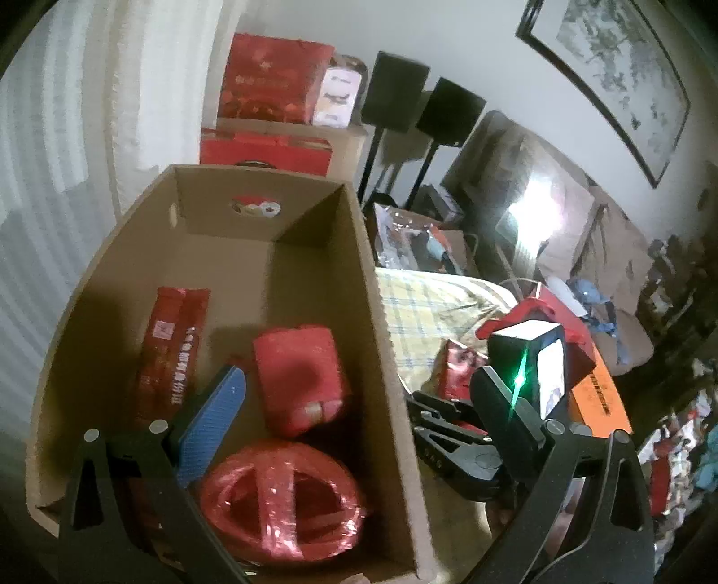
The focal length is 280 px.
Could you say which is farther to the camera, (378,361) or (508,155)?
(508,155)

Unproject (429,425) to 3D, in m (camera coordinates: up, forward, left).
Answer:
(-0.107, 0.193, -0.056)

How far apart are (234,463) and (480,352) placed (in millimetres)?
336

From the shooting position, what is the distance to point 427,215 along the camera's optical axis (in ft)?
3.60

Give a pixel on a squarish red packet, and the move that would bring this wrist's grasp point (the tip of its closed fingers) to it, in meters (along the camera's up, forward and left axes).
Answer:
(299, 378), offset (-0.024, 0.043, 0.038)

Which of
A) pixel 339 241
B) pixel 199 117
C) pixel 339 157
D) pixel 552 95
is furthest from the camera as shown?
pixel 552 95

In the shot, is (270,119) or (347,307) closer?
(347,307)

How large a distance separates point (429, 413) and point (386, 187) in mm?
1081

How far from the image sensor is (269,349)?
0.18 m

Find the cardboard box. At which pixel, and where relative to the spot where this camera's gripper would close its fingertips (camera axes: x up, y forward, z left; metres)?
(377, 316), offset (0.016, 0.061, -0.014)

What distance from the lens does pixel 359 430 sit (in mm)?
181

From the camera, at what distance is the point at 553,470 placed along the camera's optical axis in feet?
0.15

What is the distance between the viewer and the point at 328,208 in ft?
1.13

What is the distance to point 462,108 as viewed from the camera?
2.387ft

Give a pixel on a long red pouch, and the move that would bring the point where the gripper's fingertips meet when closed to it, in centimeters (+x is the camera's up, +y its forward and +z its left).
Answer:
(171, 355), offset (-2.9, 8.6, 17.8)

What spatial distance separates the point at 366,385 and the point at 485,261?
29.24 inches

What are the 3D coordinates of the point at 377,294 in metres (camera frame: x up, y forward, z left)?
(-0.004, 0.207, -0.015)

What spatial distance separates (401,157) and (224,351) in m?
1.04

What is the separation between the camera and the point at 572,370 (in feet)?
0.84

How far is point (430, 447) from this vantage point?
6.25 inches

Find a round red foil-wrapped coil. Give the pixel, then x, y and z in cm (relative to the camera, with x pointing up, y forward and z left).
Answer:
[283, 499], at (-11.4, 11.5, 4.0)
